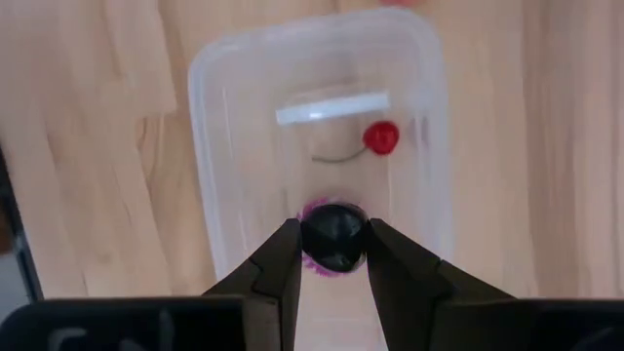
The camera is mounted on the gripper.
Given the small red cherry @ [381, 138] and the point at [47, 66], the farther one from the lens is the point at [47, 66].
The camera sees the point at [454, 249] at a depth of 0.233 meters.
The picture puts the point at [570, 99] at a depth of 0.203 meters.
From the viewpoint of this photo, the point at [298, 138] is 0.240 meters away.
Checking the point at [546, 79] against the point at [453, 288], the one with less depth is the point at [453, 288].
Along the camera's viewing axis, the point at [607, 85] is 0.198 meters out.
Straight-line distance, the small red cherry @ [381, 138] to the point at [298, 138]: 0.064 meters.
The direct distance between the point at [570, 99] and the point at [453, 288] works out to 0.211 meters.
